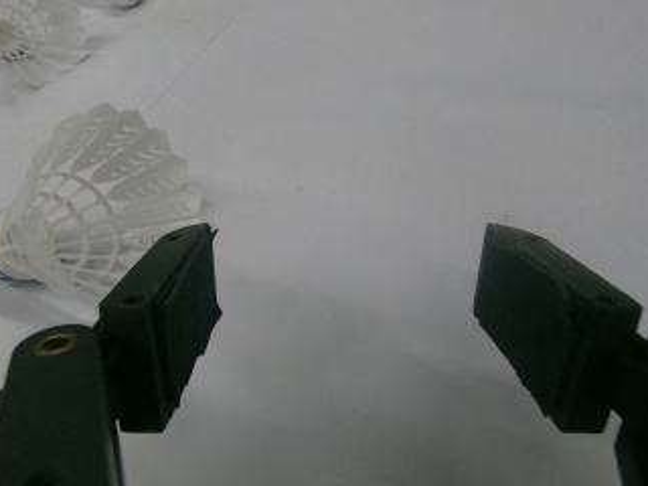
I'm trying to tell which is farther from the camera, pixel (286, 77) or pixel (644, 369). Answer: Pixel (286, 77).
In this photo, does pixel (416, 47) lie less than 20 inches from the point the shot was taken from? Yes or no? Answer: Yes.
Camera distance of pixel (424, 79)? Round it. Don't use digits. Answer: Eight inches.
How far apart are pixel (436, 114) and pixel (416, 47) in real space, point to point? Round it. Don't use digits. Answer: Two inches.
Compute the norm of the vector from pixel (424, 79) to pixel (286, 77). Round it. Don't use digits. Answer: Three inches.
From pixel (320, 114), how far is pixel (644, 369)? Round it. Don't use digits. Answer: Six inches.
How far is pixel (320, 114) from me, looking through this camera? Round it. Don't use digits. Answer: Eight inches.
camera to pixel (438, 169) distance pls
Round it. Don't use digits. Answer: Seven inches.
